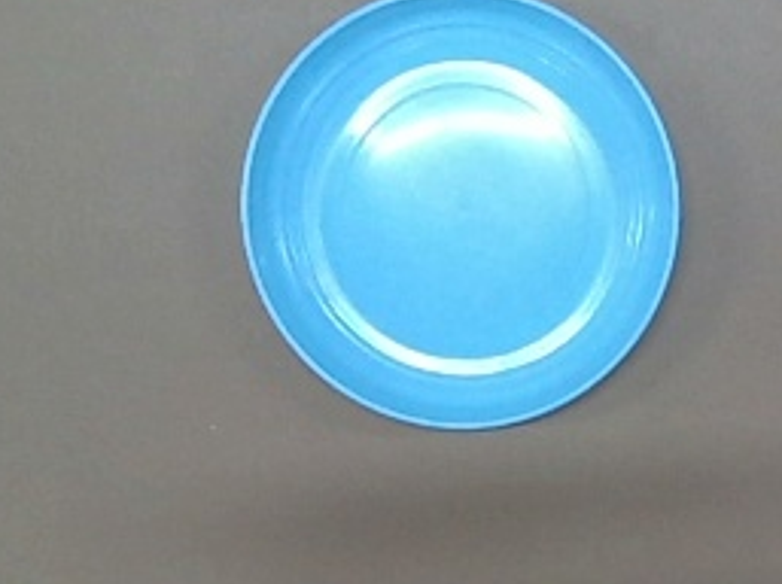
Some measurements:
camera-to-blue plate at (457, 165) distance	54.4 centimetres
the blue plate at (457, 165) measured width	19.8 centimetres
